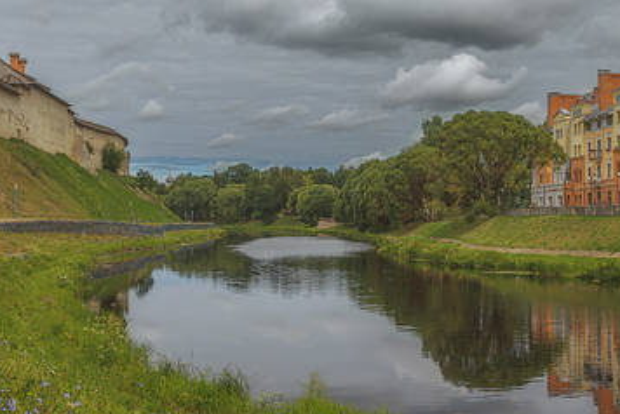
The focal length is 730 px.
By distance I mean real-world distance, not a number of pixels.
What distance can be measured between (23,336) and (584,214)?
50.8 meters

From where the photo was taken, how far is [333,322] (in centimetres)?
2544

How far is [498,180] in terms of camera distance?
73.7 meters

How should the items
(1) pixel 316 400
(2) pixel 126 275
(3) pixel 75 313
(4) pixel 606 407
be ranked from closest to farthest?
(1) pixel 316 400
(4) pixel 606 407
(3) pixel 75 313
(2) pixel 126 275

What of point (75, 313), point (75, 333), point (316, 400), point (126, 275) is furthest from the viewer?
point (126, 275)

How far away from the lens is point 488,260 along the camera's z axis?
47185mm

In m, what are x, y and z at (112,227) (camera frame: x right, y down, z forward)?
(-18.07, 1.92, 67.55)

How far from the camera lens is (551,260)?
43.2 meters

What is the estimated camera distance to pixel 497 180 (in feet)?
242

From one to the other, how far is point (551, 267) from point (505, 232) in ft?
70.7

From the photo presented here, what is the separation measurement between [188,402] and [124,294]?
2250 centimetres

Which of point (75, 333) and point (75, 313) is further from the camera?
point (75, 313)

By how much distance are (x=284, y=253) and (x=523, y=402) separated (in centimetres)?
5483

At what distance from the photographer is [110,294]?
33.1 meters

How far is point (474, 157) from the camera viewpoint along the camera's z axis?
237ft

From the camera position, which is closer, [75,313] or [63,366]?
[63,366]

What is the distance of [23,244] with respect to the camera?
134ft

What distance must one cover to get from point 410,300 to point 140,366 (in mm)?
19587

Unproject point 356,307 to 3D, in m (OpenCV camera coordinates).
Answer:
(1.92, 4.16, 29.90)

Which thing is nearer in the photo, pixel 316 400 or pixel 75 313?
pixel 316 400

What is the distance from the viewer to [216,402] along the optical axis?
11826 mm

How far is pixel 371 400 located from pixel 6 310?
10.0 meters

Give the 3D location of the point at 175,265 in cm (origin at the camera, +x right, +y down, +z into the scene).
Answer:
(-967, 425, 5264)
